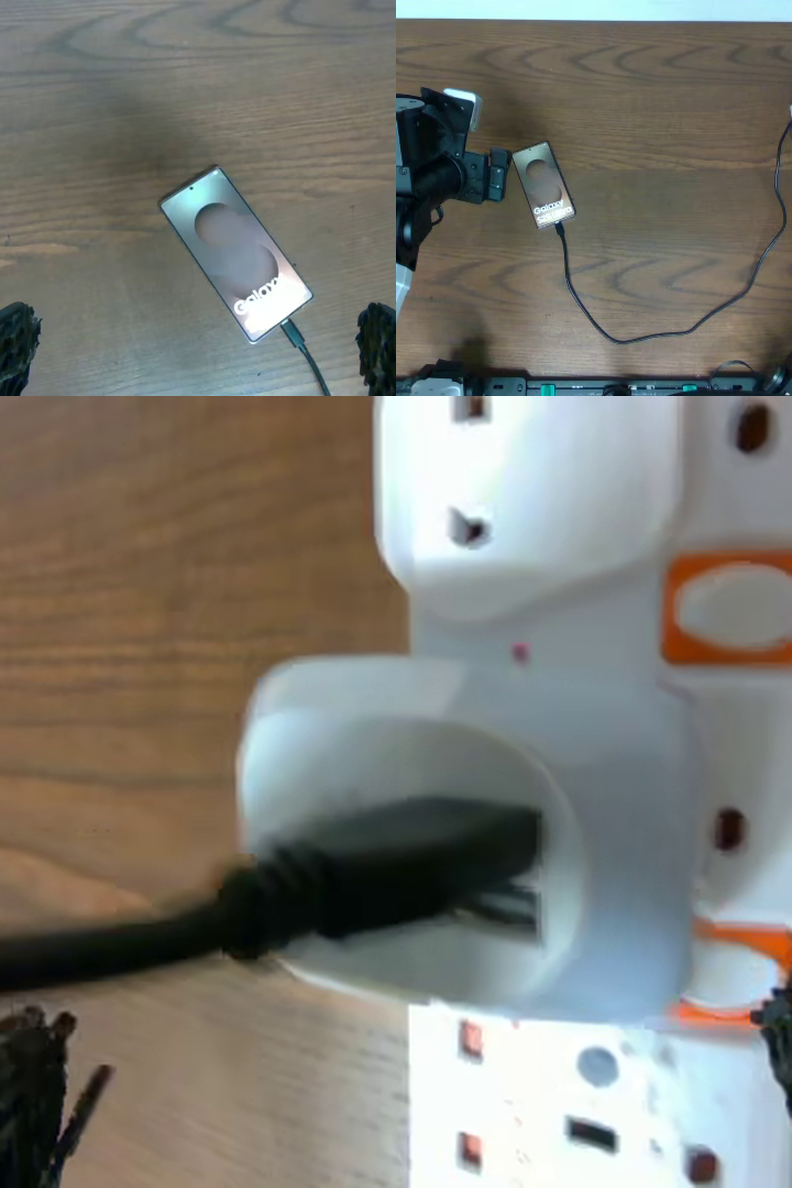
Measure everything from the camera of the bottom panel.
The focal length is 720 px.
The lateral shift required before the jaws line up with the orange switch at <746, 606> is 50 mm right.
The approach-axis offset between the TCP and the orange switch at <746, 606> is 29 mm.
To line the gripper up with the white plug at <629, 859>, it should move 27 mm right and 31 mm up.
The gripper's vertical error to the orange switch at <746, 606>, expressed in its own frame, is 53 mm up.
